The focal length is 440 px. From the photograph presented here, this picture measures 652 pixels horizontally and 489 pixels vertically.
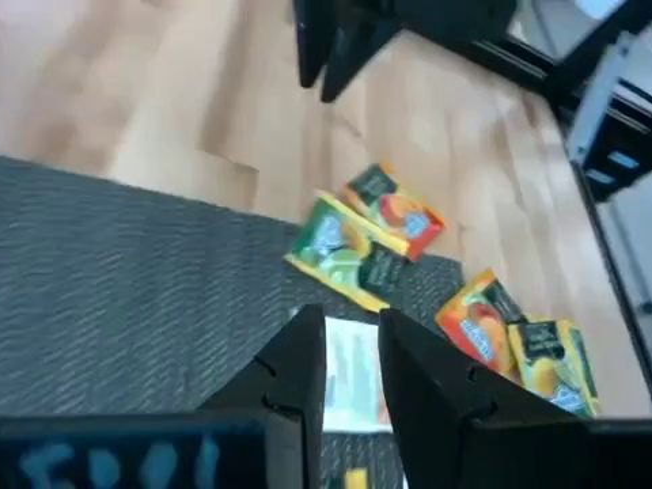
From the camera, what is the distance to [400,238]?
32.9 centimetres

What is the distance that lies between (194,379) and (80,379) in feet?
0.170

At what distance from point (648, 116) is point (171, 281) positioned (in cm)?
69.5

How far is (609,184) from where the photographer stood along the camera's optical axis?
2.214 feet

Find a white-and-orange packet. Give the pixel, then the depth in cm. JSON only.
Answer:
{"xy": [348, 374], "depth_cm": 25.4}

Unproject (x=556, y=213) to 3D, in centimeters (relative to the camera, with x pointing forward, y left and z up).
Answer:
(45.2, -23.5, 3.1)

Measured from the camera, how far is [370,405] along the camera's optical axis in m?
0.249

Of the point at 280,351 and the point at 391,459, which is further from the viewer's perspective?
the point at 391,459

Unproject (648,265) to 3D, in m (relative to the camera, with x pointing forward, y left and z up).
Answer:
(2.051, -1.496, -0.099)

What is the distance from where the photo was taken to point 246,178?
0.984 feet

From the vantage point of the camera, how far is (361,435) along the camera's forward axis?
9.55 inches

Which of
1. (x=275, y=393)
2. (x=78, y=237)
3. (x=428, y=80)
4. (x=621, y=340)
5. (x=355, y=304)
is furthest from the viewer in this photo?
(x=428, y=80)

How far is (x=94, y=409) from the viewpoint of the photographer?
7.71 inches

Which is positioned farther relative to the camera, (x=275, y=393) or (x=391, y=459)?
(x=391, y=459)

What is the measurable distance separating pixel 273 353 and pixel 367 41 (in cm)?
23.6

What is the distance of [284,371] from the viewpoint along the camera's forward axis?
0.071m

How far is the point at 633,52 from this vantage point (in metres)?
0.496

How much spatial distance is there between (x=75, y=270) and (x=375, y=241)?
190 mm
